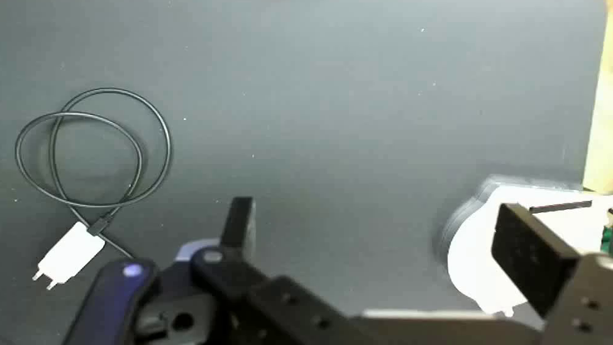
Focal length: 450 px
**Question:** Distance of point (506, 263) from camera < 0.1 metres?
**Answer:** No.

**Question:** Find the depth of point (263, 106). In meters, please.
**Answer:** About 0.517 metres.

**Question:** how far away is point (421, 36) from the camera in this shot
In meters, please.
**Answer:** About 0.536 metres.

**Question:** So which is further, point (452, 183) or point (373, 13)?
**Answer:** Point (452, 183).

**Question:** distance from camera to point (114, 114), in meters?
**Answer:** About 0.483 metres.

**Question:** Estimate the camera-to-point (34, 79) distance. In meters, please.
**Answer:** About 0.456 metres.

